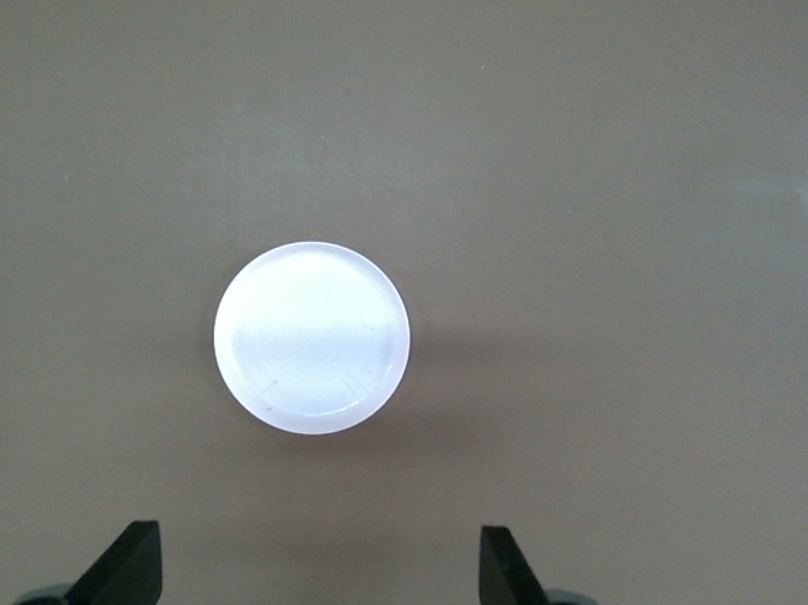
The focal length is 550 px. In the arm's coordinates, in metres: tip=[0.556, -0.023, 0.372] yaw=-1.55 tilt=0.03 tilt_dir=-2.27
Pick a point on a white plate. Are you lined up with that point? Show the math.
White plate: pixel (311, 331)
Going straight down, the gripper lands at: (337, 349)
Error right in the picture ≈ -0.024 m
Error up in the picture ≈ 0.018 m
Picture right, in the arm's axes = (cos(yaw), sin(yaw)) = (cos(-1.55), sin(-1.55)) = (0.021, -1.000)
Picture up, in the arm's axes = (-sin(yaw), cos(yaw)) = (1.000, 0.021)
Move = error right × picture right + error up × picture up = -0.024 × (0.021, -1.000) + 0.018 × (1.000, 0.021) = (0.017, 0.024) m
Target = tip + move = (0.556, -0.023) + (0.017, 0.024) = (0.573, 0.001) m
Distance to move = √(0.017² + 0.024²) = 0.029 m
Lined up (within 0.02 m)? 0.029 ≥ 0.02, so no
